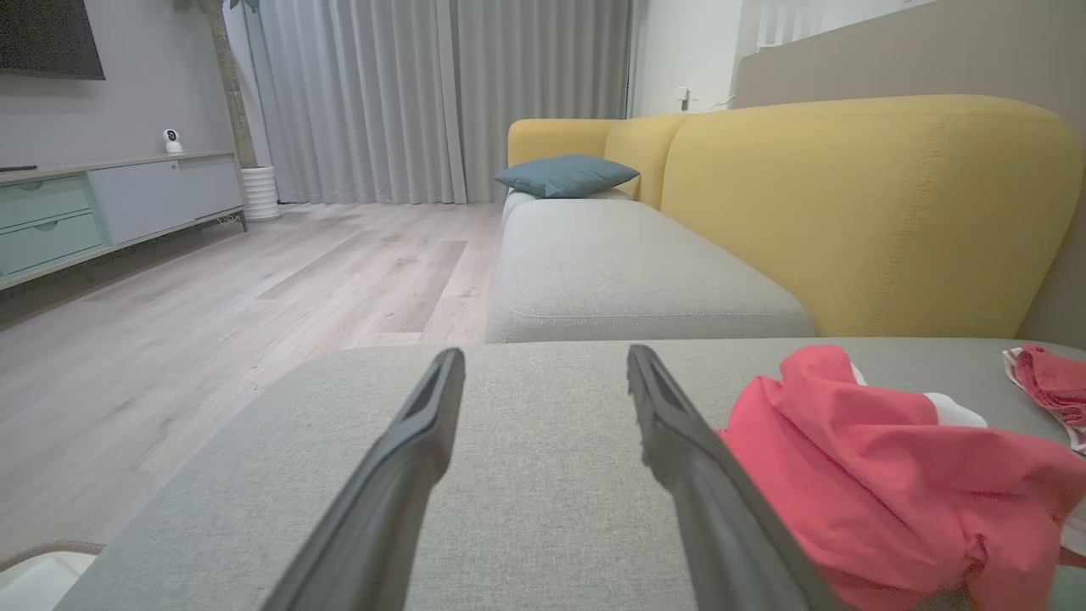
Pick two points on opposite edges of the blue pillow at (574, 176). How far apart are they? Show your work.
Actual span ≈ 66.0 cm
Opposite edges: (494, 178), (639, 175)
Span in the image = sqrt((639 - 494)^2 + (178 - 175)^2) = 145 px
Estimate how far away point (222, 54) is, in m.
2.64
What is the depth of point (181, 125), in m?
2.49
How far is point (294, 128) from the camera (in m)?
3.44
